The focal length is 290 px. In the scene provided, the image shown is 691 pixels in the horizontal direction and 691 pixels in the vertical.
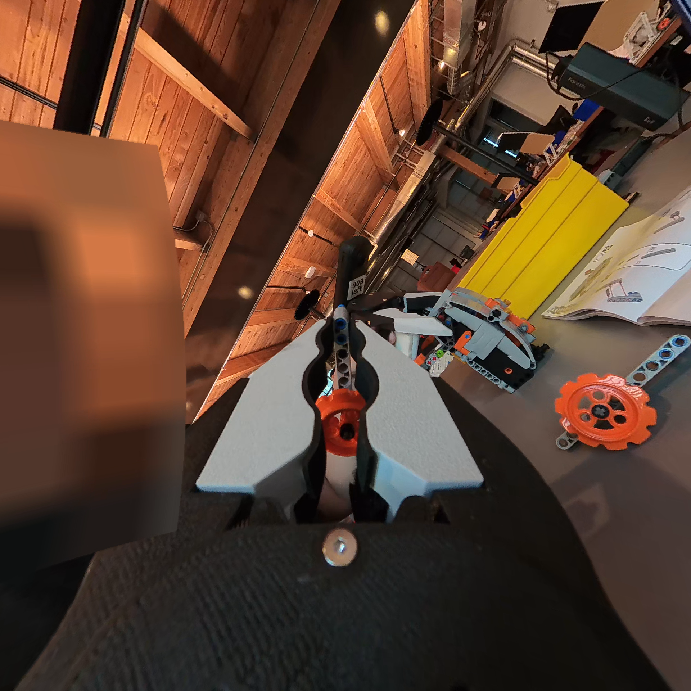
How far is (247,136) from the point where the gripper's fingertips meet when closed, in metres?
3.422

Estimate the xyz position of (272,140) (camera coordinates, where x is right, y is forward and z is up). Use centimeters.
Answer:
(-72.0, 285.2, 201.6)

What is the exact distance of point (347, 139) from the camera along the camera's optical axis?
15.224 ft

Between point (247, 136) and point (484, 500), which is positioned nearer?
point (484, 500)

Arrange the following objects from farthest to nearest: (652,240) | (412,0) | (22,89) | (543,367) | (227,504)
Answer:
(412,0) → (22,89) → (543,367) → (652,240) → (227,504)

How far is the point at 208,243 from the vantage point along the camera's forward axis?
3.255 metres

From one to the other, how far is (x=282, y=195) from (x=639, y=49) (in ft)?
8.761

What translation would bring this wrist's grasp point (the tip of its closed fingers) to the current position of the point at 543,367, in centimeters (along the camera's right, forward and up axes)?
(19.8, 13.5, -3.5)

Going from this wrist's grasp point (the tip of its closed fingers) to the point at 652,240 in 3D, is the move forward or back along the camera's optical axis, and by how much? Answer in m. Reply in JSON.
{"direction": "forward", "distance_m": 0.070}

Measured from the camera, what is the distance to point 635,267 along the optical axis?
22.0 centimetres

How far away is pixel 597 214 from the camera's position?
0.375m

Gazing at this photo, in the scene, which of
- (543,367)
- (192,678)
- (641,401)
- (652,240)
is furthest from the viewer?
(543,367)

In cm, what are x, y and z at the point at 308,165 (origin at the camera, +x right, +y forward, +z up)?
(-35.9, 282.2, 175.7)

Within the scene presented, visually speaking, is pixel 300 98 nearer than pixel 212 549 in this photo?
No

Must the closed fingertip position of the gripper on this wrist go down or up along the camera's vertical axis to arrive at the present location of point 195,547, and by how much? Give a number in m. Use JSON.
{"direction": "down", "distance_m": 0.049}

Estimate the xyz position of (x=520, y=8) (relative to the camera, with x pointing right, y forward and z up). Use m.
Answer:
(2.955, 4.902, 5.699)

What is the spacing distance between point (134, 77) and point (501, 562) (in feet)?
10.410

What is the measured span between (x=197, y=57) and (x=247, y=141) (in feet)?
2.281

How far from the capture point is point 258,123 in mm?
2859

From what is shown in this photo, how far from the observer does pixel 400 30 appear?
2.435 metres

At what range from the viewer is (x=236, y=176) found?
9.919 feet

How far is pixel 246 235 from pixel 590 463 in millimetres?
3441

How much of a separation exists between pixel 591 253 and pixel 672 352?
0.294 m

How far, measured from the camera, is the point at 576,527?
14.8 centimetres

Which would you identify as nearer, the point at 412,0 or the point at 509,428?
the point at 509,428

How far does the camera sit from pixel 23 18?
1.536m

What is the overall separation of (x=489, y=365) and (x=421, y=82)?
6490 millimetres
